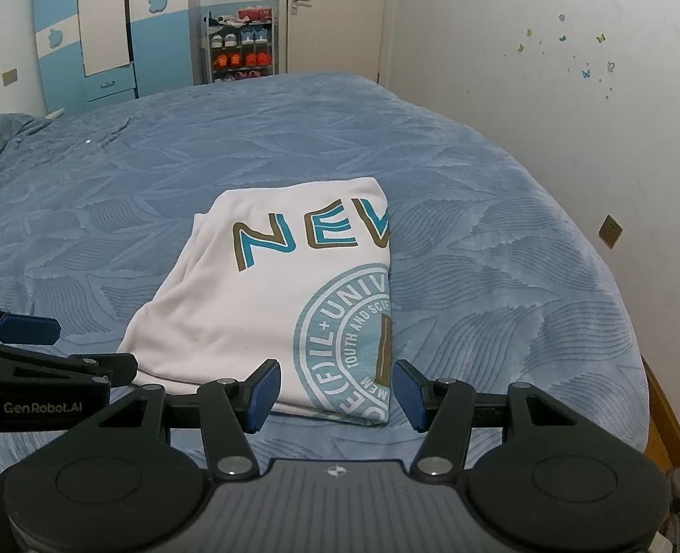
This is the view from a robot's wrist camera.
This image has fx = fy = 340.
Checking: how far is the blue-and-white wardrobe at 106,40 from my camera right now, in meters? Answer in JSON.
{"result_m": 1.336}
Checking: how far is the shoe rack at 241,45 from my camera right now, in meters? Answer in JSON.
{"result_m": 1.957}
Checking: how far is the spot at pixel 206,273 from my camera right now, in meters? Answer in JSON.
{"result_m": 0.346}
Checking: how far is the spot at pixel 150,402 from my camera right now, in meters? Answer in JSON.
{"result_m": 0.076}
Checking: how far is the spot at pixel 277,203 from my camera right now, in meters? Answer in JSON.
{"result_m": 0.446}
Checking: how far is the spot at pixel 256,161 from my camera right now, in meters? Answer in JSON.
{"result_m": 0.560}
